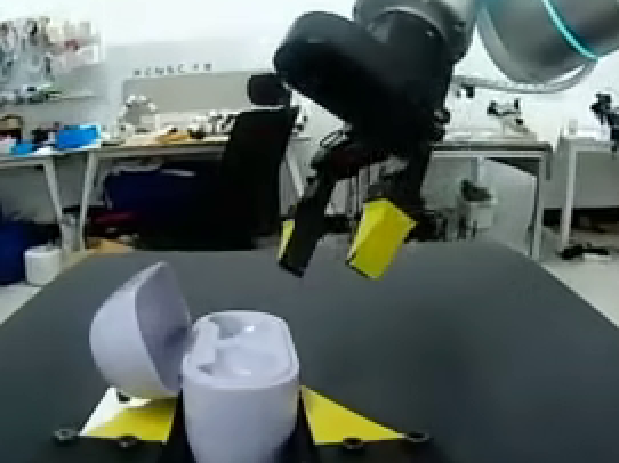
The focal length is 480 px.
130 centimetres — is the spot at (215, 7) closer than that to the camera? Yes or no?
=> No.
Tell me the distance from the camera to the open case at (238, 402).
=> The camera is 8.3 centimetres from the open case at (238, 402).
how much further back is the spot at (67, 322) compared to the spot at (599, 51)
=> Around 16.3 centimetres, I think.
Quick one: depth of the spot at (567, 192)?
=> It's roughly 276.0 centimetres from the lens.
